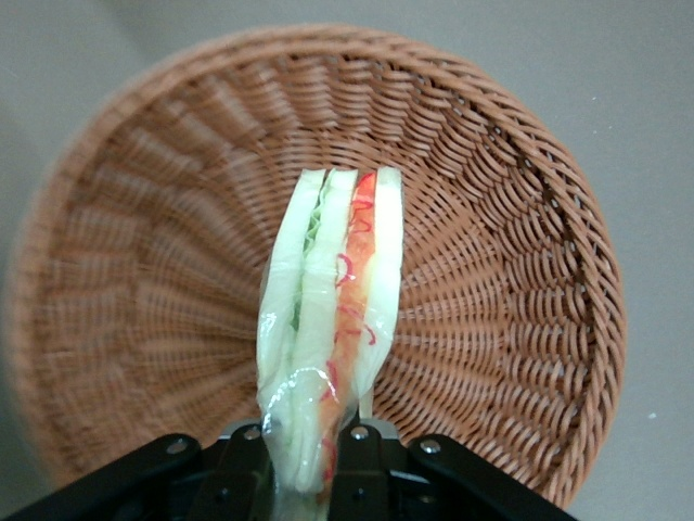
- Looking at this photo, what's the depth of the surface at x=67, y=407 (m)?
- Close to 0.214 metres.
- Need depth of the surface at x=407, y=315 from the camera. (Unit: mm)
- The camera is 237 millimetres from the surface at x=407, y=315.
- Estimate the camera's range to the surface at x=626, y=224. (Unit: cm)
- Looks like 24.7 centimetres.
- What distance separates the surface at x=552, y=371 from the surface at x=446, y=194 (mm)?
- 108 millimetres
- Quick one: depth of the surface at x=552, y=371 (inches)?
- 8.5 inches from the camera.
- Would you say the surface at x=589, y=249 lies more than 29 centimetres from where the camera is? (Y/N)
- N
